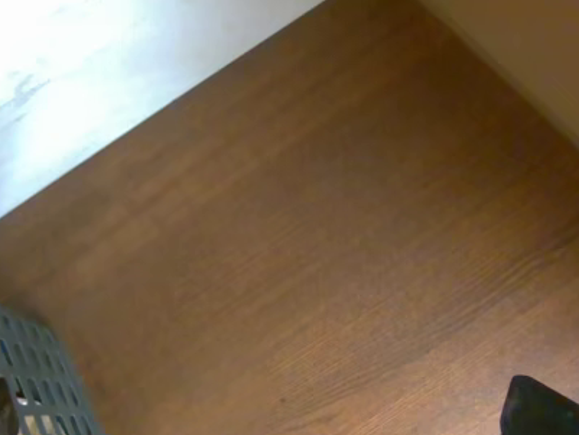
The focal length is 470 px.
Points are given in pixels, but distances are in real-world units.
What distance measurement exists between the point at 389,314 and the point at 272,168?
21.1 cm

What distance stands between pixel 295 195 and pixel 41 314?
1.072ft

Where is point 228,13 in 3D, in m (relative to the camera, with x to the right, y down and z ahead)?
(-0.071, -0.235, 0.543)

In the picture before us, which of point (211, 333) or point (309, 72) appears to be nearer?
point (211, 333)

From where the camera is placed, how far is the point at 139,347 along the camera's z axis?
501 mm

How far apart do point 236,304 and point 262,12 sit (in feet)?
1.16

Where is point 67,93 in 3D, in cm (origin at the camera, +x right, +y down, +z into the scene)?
(-24.0, -13.4, 49.3)

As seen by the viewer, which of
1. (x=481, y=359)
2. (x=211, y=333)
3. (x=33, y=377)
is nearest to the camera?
(x=33, y=377)

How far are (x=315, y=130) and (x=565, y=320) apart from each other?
326 mm

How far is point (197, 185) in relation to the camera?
0.56 m

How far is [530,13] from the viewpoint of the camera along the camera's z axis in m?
0.48

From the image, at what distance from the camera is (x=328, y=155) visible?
0.55 metres

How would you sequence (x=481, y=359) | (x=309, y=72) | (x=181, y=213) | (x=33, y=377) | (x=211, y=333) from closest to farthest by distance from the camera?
(x=33, y=377) → (x=481, y=359) → (x=211, y=333) → (x=181, y=213) → (x=309, y=72)

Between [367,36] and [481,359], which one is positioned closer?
[481,359]

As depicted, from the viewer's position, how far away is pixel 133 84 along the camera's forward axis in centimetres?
54.0

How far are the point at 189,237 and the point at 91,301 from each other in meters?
0.14

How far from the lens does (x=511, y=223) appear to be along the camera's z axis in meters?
0.50

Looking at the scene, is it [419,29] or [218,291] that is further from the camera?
[419,29]

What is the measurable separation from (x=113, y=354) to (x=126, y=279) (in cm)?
8.4

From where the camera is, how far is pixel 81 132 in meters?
0.55

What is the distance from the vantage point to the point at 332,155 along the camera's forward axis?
0.55 metres

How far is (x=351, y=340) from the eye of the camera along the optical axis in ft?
1.57

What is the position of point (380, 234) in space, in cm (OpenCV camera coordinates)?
(9.7, 1.9, 51.2)
